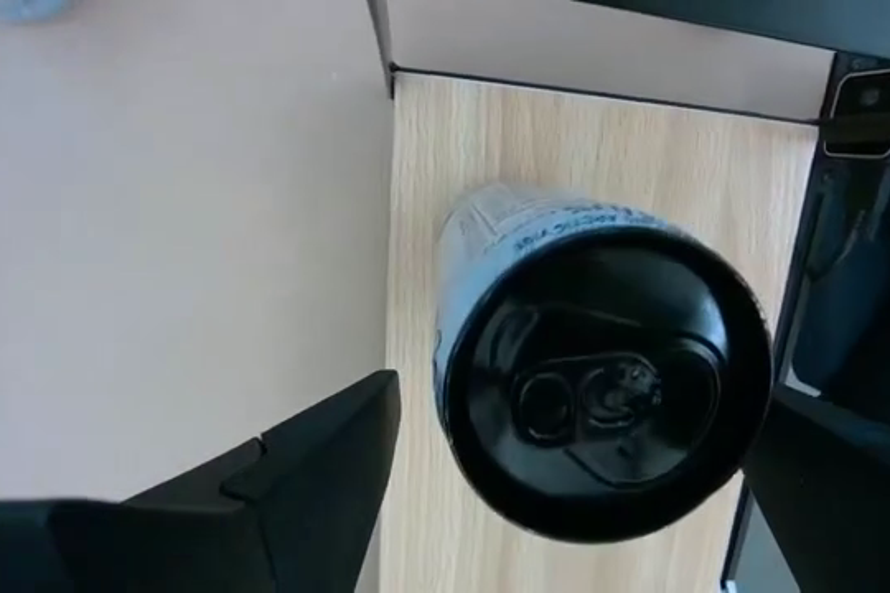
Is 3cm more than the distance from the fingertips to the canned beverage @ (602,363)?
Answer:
Yes.
